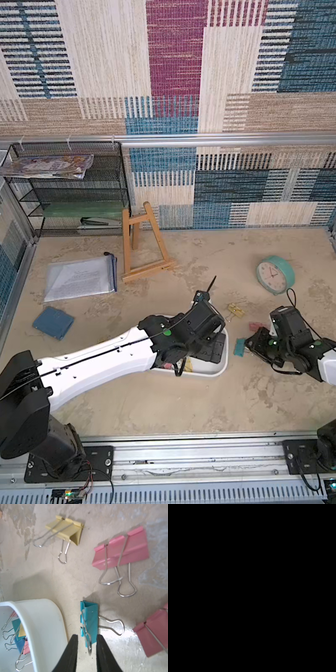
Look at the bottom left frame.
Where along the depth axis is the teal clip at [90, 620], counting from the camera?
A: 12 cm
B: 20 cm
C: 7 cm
A
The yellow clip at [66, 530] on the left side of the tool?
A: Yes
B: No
A
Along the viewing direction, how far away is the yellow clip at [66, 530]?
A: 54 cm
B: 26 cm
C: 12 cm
C
